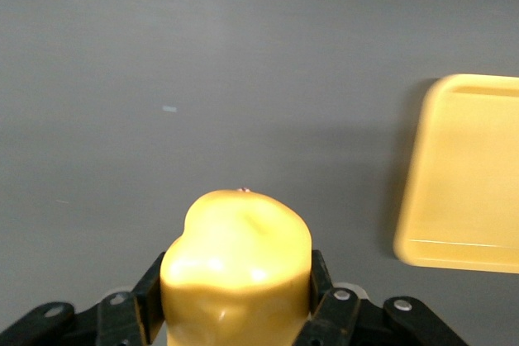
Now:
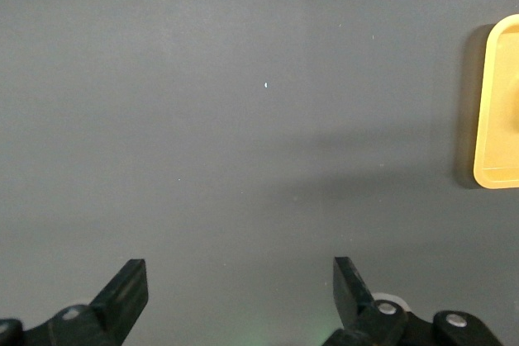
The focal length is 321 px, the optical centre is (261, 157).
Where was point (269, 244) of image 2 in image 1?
hidden
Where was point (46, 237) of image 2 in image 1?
out of view
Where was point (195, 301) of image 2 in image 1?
hidden
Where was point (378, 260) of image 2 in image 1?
hidden
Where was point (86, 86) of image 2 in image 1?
out of view
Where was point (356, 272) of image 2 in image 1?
on the gripper
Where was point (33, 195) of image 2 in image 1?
out of view
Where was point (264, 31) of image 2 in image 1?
[170, 42]
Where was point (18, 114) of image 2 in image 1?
out of view
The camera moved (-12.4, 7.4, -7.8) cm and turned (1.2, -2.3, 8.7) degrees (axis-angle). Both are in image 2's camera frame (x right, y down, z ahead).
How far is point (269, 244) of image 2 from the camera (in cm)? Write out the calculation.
In image 1: hidden, so can't triangulate
Depth by eye ≈ 58.4 cm
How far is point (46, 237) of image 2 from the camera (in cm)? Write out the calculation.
In image 1: out of view, so can't triangulate
Depth by eye ≈ 58.9 cm
